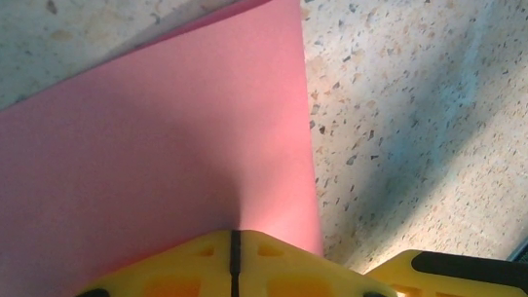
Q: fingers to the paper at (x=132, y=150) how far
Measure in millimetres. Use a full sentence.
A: The distance from the fingertips to the paper at (x=132, y=150) is 42 millimetres.
